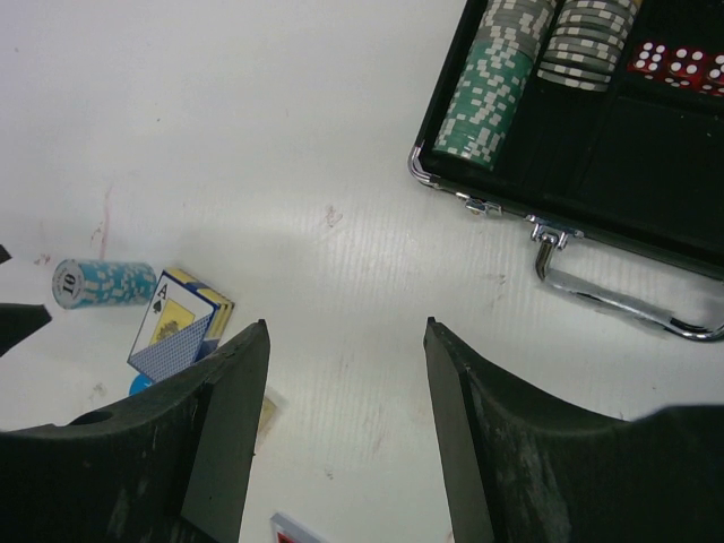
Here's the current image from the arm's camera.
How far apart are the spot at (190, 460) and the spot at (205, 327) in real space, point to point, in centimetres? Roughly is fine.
29 centimeters
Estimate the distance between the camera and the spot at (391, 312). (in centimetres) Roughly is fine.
32 centimeters
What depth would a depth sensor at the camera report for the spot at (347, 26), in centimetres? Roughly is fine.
34 centimeters
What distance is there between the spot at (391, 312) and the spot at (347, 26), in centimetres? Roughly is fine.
22 centimeters
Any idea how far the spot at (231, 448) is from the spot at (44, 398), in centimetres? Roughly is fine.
46 centimeters
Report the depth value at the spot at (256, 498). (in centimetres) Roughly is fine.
36 centimeters
